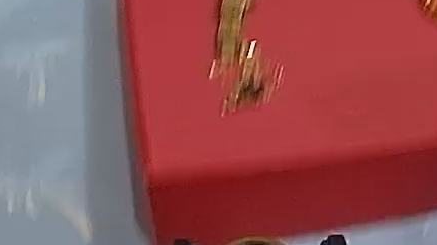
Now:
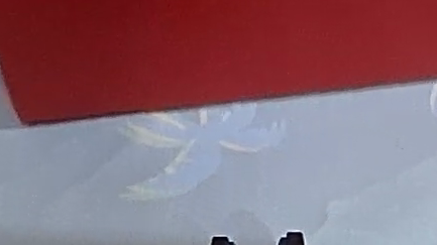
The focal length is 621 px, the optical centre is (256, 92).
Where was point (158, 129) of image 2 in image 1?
out of view
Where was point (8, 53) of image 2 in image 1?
[162, 219]
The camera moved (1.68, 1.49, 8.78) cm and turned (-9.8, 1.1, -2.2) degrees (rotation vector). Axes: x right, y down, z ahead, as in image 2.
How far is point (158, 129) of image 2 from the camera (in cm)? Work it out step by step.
Match in image 1: out of view, so can't triangulate
Depth by eye ≈ 15.2 cm
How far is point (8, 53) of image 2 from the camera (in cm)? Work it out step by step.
Match in image 1: (162, 219)
Lens distortion: too large to triangulate
Depth by eye ≈ 12.9 cm
